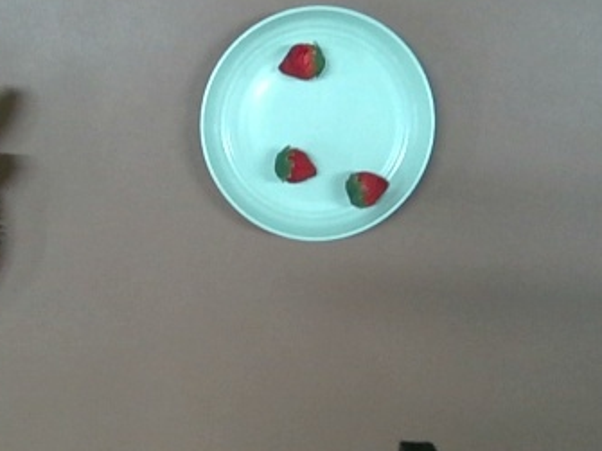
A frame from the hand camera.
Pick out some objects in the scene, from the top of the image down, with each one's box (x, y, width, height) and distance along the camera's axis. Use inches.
- turquoise plate: [201, 5, 234, 236]; 23.9 in
- red strawberry: [279, 43, 46, 38]; 22.8 in
- red strawberry: [275, 146, 41, 37]; 23.4 in
- red strawberry: [345, 171, 43, 37]; 23.2 in

